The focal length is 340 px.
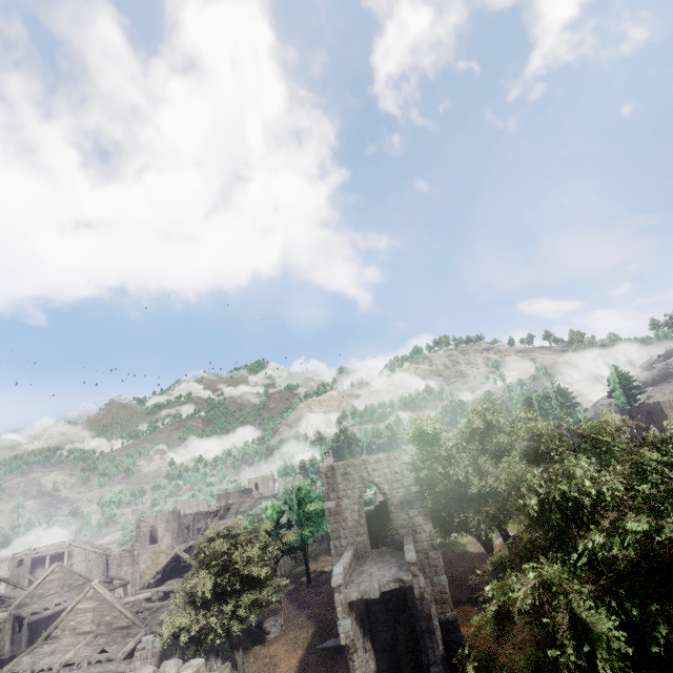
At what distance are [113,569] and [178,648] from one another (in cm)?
4799

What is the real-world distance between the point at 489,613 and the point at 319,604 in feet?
72.5

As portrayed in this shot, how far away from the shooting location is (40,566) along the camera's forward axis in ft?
176

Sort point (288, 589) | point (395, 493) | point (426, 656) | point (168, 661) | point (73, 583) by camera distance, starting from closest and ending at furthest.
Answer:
point (168, 661)
point (426, 656)
point (395, 493)
point (288, 589)
point (73, 583)

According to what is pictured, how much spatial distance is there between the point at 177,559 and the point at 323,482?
82.4ft

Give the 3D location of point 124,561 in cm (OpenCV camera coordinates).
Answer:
(-3359, 3559, 5334)

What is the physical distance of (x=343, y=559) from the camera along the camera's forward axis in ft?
53.3

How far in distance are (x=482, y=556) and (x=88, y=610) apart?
1160 inches

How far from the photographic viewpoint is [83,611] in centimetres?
2419

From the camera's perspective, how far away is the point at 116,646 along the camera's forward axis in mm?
21922

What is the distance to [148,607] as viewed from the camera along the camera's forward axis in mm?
27531

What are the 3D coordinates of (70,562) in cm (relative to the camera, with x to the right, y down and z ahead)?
(-4365, 3708, 5531)

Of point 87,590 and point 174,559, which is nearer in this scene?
point 87,590

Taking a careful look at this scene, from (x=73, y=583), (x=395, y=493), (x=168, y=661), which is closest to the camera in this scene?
(x=168, y=661)

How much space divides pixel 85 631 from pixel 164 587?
9101mm

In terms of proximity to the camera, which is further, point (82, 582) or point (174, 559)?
point (82, 582)

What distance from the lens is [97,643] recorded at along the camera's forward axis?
74.5ft

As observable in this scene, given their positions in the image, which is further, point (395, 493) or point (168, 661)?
point (395, 493)

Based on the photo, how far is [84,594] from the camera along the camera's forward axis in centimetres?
2445

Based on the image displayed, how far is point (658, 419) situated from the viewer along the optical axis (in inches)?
1441

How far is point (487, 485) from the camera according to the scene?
16.8 m

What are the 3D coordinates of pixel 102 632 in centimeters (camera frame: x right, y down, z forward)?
(-1631, 2063, 2345)

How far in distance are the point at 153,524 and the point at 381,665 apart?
49.6 m
